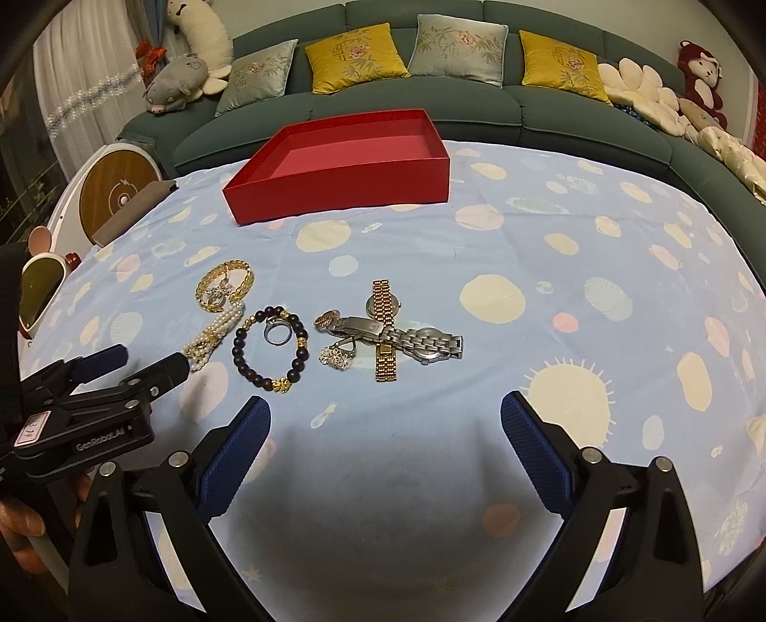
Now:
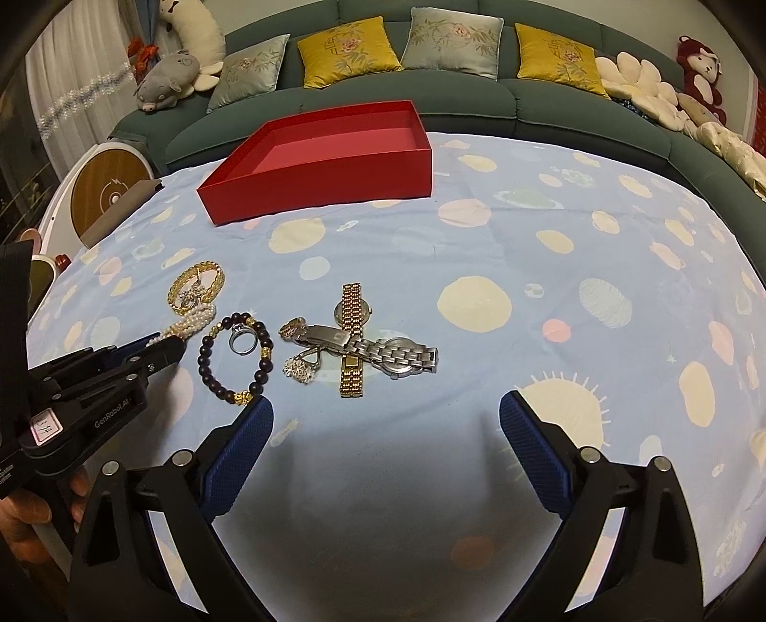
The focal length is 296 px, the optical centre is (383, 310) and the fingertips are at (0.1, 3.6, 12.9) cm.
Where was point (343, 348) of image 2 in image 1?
[377, 337]
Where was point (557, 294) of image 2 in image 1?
[564, 291]
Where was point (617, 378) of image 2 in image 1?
[620, 366]
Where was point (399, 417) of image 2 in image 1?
[429, 399]
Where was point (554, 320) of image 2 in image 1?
[563, 313]
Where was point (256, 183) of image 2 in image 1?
[279, 186]
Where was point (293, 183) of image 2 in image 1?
[318, 186]
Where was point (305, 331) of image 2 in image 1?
[340, 322]
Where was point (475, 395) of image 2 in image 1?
[496, 378]
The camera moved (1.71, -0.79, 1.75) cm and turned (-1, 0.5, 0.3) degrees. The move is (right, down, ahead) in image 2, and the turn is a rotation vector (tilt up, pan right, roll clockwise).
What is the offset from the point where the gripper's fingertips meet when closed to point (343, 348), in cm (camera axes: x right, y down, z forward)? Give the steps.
In image 1: (377, 337)
Lens distortion: small
Without the rotation = (377, 337) rotated by (1, -0.5, -0.3) degrees = (375, 332)
Parallax in x = 375 - 343 = 32 px
Pixels from centre = 375 - 383 = -8 px
Depth = (focal length · move right - pixels from centre · move ahead) / parallax = (296 · 1.71 - (-8) · 1.75) / 32 = (506.16 - (-14)) / 32 = 520.16 / 32 = 16.3 cm
Right of the camera = (x - centre x) · depth / focal length = (343 - 383) · 16.3 / 296 = -2.2 cm
Down from the camera = (y - centre y) · depth / focal length = (348 - 310) · 16.3 / 296 = 2.1 cm
From the fingertips = (right, down, depth) - fingertips = (-2.2, 2.1, 16.3) - (0.1, 3.6, 12.9) = (-2.3, -1.5, 3.4) cm
Would the fingertips close on that exact spot? no
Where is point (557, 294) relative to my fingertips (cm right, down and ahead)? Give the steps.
In image 1: (564, 291)
Lens distortion: too large to triangulate
Depth by eye ≈ 17.9 cm
Right of the camera ≈ 12.0 cm
Down from the camera ≈ -1.1 cm
From the fingertips = (right, down, depth) - fingertips = (12.0, -1.1, 17.9) - (0.1, 3.6, 12.9) = (11.9, -4.7, 5.0) cm
Would the fingertips close on that exact spot? no
